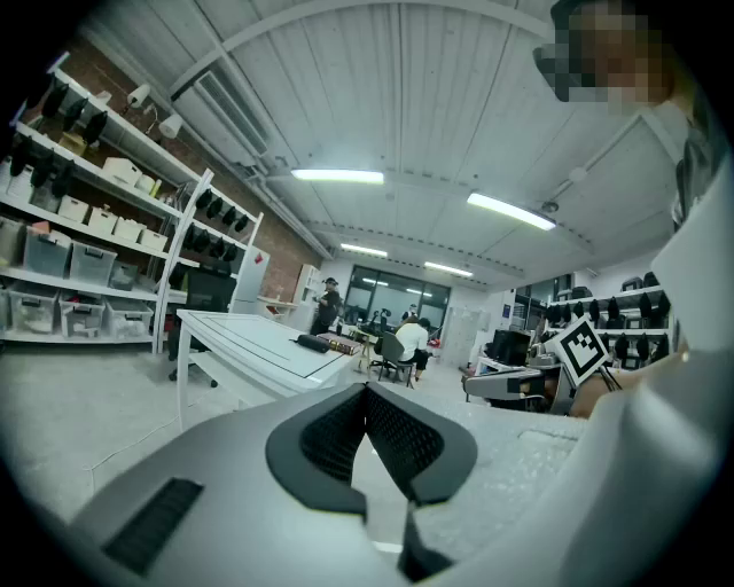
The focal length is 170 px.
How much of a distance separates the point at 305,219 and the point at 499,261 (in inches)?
176.43

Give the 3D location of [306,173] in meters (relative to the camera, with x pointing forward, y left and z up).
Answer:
(1.824, 0.688, 1.514)

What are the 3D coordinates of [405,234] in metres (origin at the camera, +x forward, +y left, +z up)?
(3.389, -0.884, 1.263)

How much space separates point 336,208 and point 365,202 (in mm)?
670

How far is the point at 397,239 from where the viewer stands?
3548 mm

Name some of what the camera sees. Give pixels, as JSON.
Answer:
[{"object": "case", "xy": [311, 342]}]

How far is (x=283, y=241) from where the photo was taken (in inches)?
137.35

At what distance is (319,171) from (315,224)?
2.223 meters

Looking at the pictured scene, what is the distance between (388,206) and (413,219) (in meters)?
0.507

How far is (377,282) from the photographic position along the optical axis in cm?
413.4

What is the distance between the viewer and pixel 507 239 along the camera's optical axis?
2318mm

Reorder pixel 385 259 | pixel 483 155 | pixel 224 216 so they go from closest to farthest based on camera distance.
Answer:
pixel 483 155 < pixel 224 216 < pixel 385 259

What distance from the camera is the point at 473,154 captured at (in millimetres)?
1317

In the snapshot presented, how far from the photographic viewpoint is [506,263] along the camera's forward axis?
2.972m

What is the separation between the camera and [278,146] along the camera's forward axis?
5.964ft

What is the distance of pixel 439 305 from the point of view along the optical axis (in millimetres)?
3912

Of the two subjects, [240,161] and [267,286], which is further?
[267,286]

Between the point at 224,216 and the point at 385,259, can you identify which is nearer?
the point at 224,216
